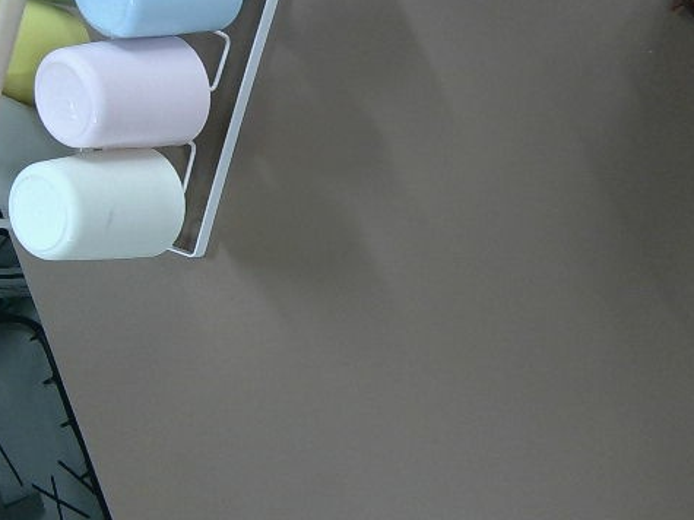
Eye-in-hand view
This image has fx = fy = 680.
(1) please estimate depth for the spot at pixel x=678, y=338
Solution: 42.9 cm
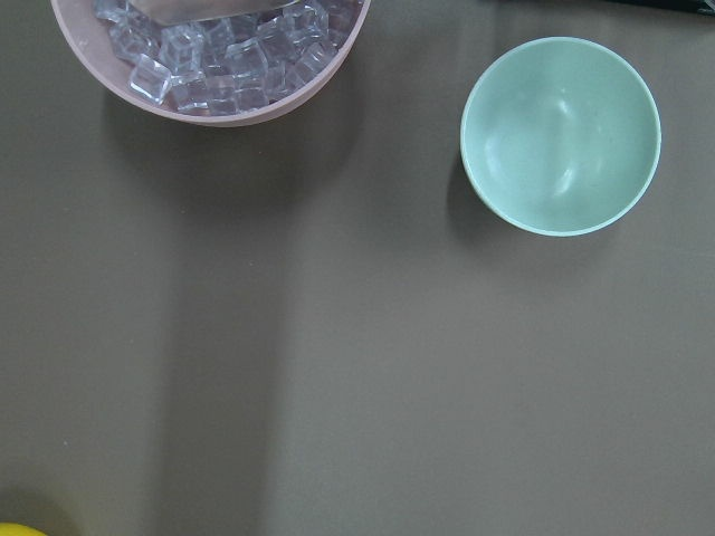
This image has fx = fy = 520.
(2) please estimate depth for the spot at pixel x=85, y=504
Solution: 40.2 cm
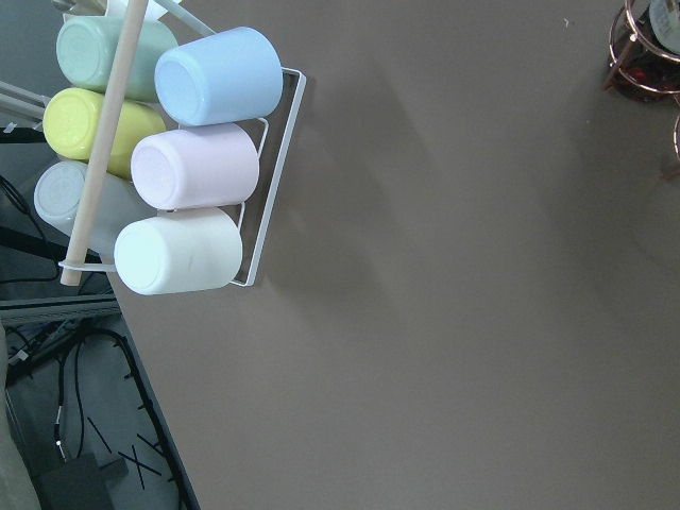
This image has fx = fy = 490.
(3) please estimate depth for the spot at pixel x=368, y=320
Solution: 48.9 cm
